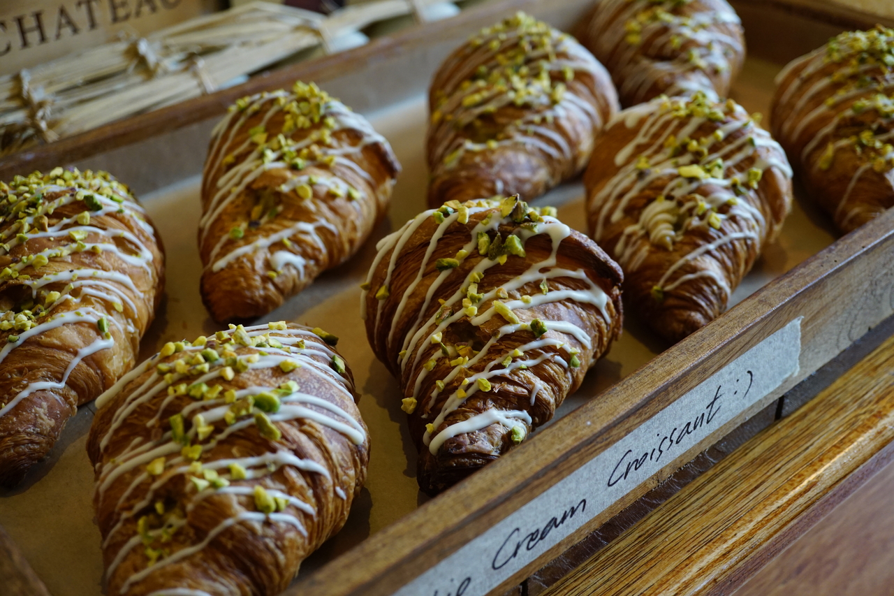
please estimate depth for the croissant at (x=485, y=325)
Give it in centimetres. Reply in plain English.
Close to 44.2 cm.

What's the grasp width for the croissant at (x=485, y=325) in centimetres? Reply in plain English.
9.1 cm

